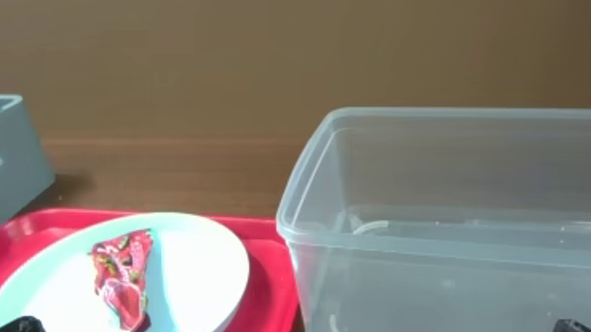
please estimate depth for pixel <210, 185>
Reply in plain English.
About 0.540m from the camera.

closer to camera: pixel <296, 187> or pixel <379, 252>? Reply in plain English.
It looks like pixel <379, 252> is nearer.

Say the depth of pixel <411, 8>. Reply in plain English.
Maybe 0.553m.

